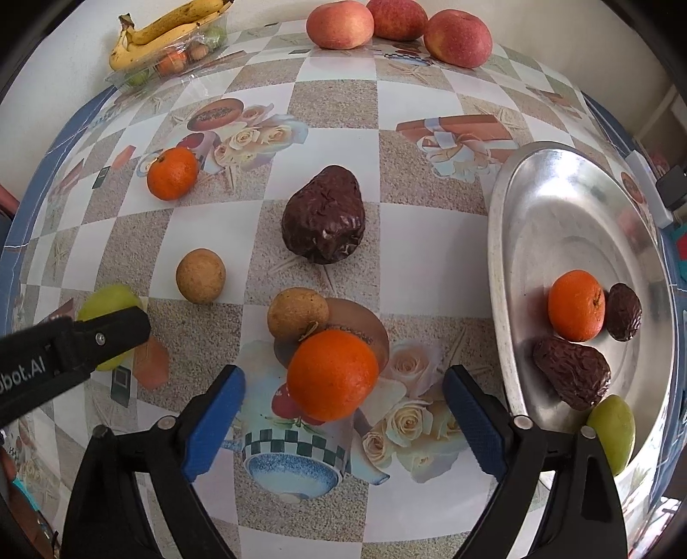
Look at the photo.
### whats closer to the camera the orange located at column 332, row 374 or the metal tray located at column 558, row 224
the orange

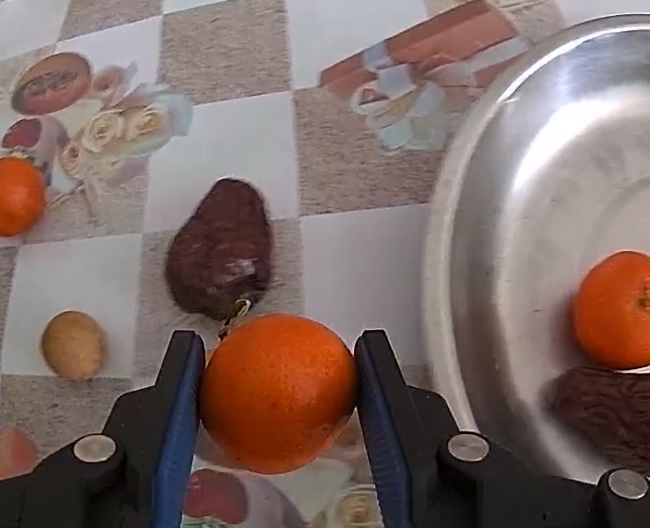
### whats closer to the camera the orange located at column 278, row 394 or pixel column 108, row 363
the orange located at column 278, row 394

